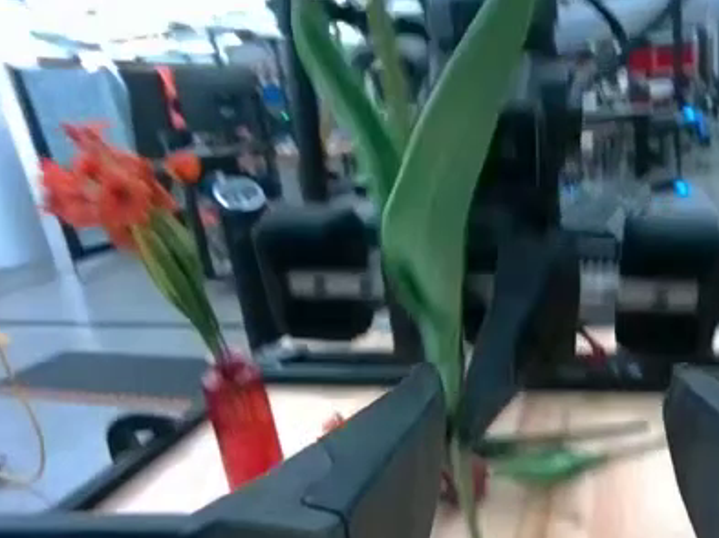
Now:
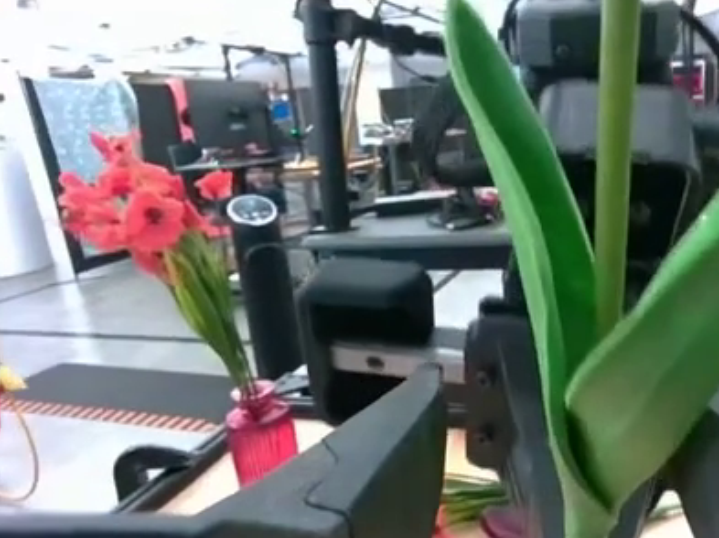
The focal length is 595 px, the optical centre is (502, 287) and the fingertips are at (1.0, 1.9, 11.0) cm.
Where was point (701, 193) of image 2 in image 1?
[546, 133]
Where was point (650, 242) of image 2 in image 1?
[522, 173]
